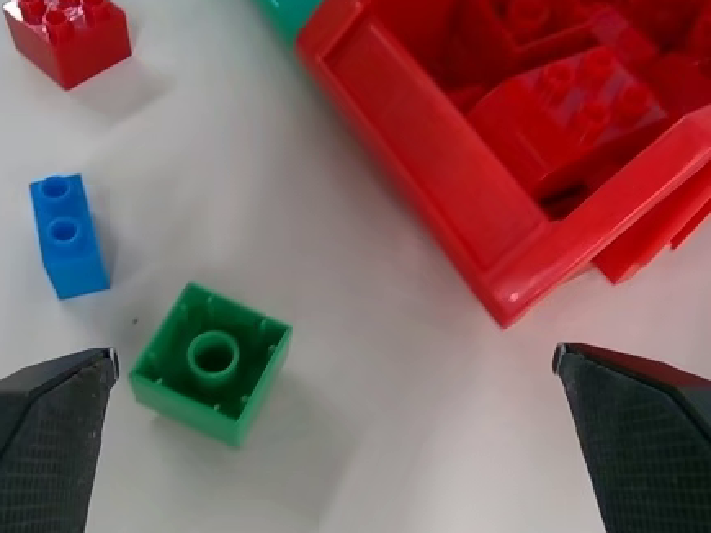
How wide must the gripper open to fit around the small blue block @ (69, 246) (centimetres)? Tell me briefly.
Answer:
Something like 1.5 centimeters.
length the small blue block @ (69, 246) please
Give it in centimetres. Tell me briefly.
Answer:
around 3.6 centimeters
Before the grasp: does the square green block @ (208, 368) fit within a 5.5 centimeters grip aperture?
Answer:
yes
